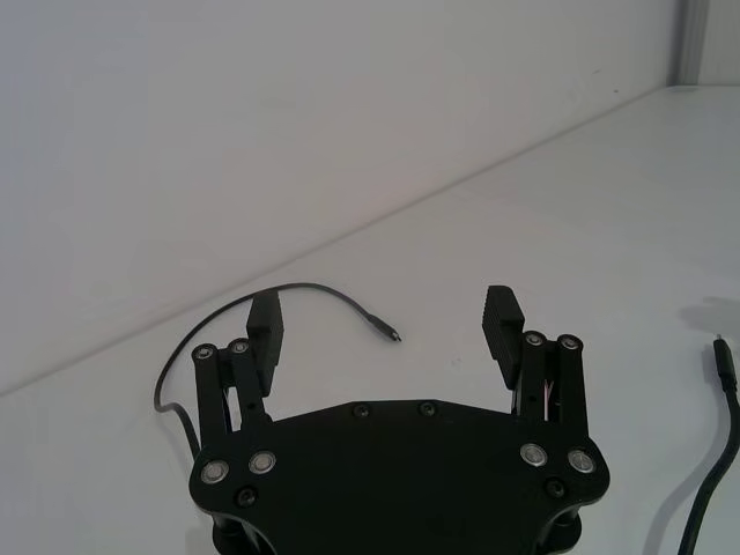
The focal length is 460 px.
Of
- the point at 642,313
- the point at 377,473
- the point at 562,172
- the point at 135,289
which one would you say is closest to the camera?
the point at 377,473

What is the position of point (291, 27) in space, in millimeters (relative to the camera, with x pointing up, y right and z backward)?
(253, -77, -452)

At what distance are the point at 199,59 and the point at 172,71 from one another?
0.027 meters

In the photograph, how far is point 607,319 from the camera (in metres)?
0.345

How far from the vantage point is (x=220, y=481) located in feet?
0.331

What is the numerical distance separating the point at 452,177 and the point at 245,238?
311mm

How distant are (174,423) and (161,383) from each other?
0.168ft

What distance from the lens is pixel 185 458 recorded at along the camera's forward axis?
0.354 metres

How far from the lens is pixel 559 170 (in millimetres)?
609

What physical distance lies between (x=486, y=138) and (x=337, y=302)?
1.198ft

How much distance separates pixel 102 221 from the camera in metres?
0.416

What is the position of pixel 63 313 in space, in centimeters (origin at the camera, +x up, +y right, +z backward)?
(-3.2, -28.8, -42.4)

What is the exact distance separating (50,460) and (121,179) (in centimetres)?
24.7

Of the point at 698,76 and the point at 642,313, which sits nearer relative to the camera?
the point at 642,313

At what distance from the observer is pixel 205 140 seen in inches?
17.40

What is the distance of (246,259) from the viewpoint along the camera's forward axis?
1.674 feet

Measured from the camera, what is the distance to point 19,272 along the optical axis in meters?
0.393

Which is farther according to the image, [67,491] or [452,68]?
[452,68]

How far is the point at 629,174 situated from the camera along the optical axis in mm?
546

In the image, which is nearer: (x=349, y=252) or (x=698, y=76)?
(x=349, y=252)

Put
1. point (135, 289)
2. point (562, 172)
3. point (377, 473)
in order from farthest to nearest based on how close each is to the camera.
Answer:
point (562, 172)
point (135, 289)
point (377, 473)

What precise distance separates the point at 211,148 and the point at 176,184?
1.92 inches

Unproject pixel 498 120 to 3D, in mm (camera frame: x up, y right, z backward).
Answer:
(232, 190, -662)
